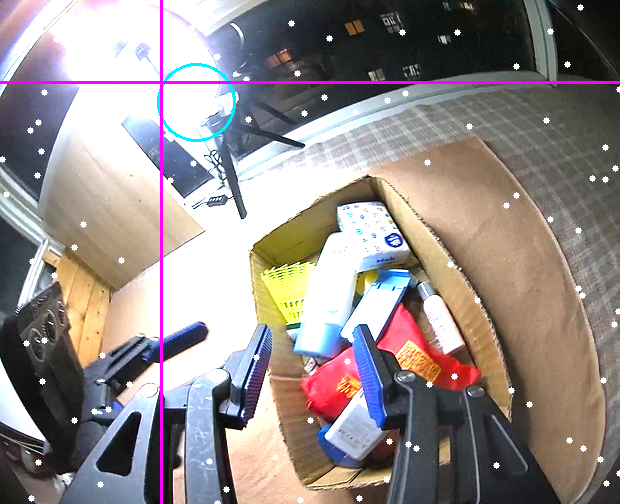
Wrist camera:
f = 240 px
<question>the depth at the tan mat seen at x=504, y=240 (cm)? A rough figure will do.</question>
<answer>19 centimeters.</answer>
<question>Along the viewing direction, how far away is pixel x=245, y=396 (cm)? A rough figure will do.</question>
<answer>7 centimeters.</answer>
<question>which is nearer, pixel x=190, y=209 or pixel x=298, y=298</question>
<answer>Pixel x=298, y=298.</answer>
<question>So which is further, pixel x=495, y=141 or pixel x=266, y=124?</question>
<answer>Pixel x=266, y=124.</answer>
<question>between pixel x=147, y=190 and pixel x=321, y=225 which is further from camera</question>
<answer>Pixel x=147, y=190.</answer>
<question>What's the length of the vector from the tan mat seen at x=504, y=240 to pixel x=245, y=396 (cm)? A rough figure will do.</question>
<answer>27 centimeters.</answer>
